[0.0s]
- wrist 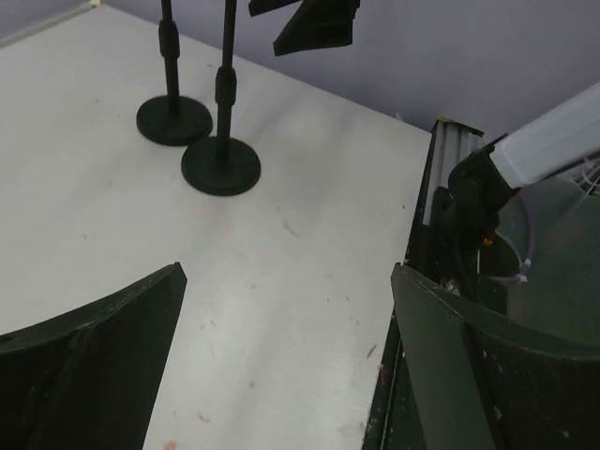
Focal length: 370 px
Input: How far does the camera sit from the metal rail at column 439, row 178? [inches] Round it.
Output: 24 inches
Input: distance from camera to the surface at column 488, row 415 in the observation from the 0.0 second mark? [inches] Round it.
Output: 3 inches
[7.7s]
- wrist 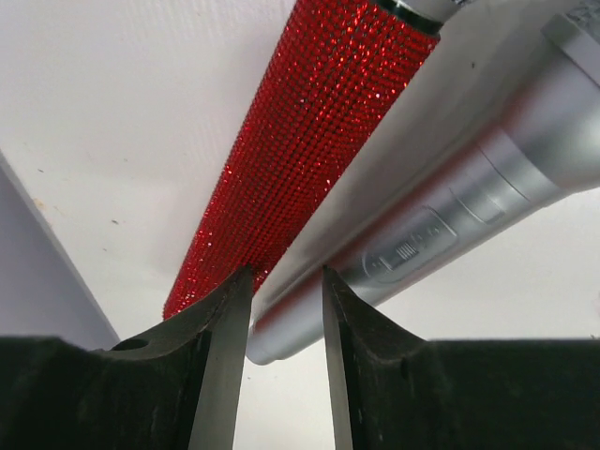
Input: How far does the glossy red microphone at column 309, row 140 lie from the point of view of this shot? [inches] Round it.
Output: 5 inches
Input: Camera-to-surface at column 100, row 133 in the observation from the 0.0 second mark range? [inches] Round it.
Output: 20 inches
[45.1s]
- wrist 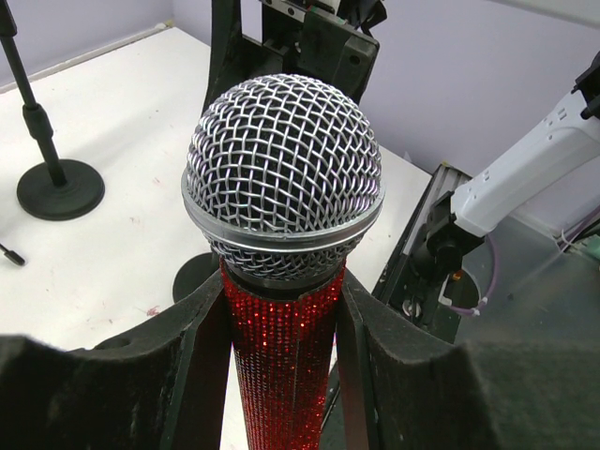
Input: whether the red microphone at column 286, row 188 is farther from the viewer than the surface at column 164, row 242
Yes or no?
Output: no
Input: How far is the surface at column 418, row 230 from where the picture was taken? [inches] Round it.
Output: 27 inches
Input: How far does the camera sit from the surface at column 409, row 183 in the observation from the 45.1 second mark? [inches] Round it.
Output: 30 inches
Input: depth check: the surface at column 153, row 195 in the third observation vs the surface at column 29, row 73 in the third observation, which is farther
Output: the surface at column 29, row 73 in the third observation
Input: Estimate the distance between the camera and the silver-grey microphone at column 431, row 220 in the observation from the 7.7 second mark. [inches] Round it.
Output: 5 inches
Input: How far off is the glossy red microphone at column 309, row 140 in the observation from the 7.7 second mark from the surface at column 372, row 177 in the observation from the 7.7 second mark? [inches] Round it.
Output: 2 inches
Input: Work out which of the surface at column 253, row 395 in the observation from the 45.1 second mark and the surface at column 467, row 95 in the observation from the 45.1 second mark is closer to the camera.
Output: the surface at column 253, row 395 in the observation from the 45.1 second mark
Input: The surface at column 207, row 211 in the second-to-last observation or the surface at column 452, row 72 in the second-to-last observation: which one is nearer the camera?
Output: the surface at column 452, row 72 in the second-to-last observation
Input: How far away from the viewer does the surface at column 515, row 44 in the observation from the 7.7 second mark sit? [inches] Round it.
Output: 5 inches
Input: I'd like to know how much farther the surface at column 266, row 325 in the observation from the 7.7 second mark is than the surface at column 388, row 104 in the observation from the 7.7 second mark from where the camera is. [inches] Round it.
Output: 3 inches
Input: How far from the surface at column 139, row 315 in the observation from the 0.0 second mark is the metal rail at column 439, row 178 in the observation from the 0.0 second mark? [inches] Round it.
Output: 23 inches
